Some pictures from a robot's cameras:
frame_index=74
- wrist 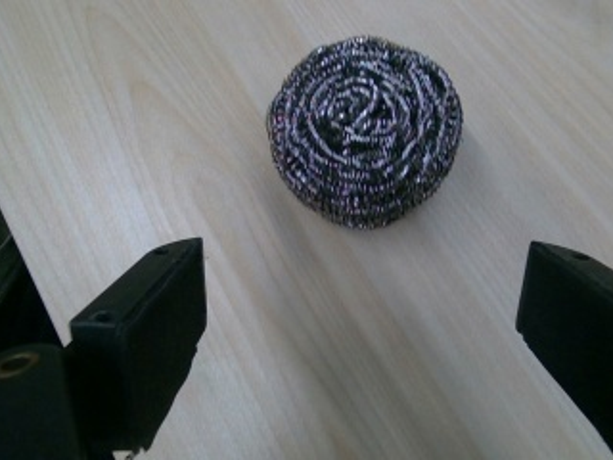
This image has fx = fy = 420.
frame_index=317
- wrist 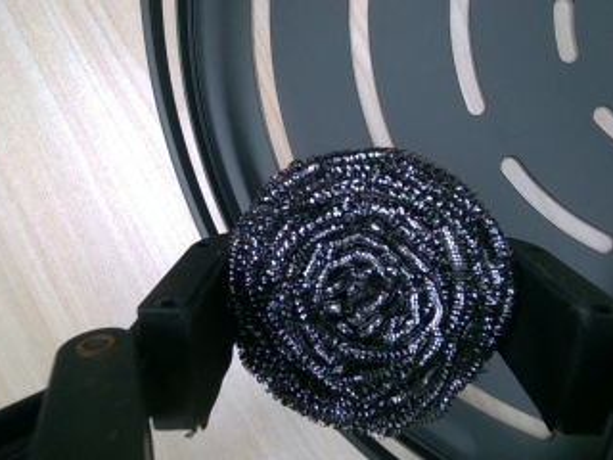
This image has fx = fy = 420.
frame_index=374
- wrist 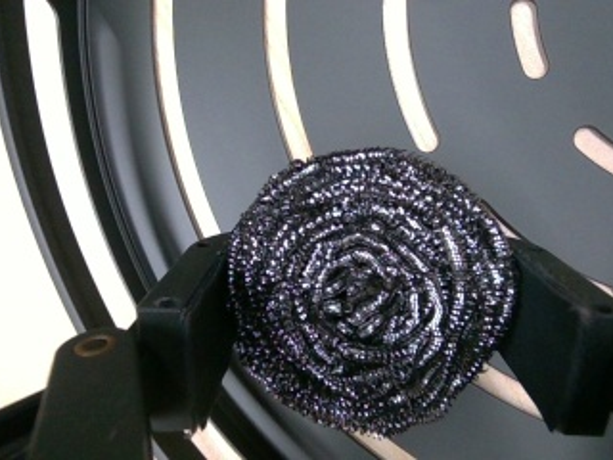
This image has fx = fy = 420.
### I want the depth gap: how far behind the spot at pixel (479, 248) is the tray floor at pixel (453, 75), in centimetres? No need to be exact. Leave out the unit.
6

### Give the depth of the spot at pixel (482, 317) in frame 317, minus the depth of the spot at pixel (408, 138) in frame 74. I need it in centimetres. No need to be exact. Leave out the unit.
-4

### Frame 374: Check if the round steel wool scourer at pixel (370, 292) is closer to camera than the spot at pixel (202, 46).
yes

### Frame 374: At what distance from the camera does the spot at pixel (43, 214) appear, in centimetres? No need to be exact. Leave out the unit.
12

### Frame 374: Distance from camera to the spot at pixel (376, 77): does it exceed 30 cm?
no

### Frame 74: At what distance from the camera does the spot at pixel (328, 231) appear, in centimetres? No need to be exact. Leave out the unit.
15

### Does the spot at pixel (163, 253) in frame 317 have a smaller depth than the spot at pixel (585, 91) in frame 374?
no

